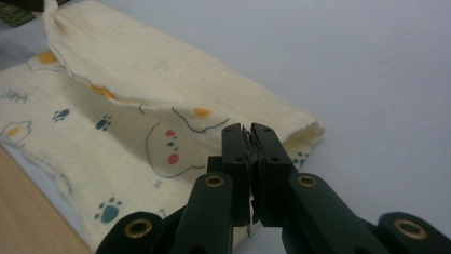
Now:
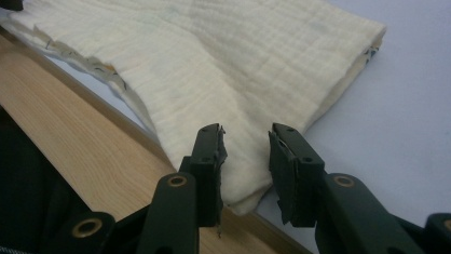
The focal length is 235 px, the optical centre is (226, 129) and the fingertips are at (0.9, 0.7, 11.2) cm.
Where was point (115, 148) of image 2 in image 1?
[61, 250]
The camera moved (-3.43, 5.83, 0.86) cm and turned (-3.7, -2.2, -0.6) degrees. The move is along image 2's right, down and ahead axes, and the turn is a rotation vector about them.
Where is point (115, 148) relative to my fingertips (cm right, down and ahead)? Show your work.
Same point in image 1: (61, 250)
Lens distortion: small
Without the rotation = (61, 250) rotated by (3.7, 2.2, 0.6) degrees = (78, 227)
Disparity in y = 227 - 148 = 79 px
Pixels from centre = 227 - 129 = 98 px
Depth = (focal length × move down - pixels from centre × move ahead) / disparity = (235 × 5.83 - 98 × 0.86) / 79 = (1370.05 - 84.28) / 79 = 1285.77 / 79 = 16.3 cm
Right of the camera = (x - centre x) × depth / focal length = (115 - 226) × 16.3 / 235 = -7.7 cm
Down from the camera = (y - centre y) × depth / focal length = (148 - 129) × 16.3 / 235 = 1.3 cm
From the fingertips = (right, down, depth) - fingertips = (-7.7, 1.3, 16.3) - (0.9, 0.7, 11.2) = (-8.6, 0.6, 5.1) cm
Would closing now pinch that exact spot? no
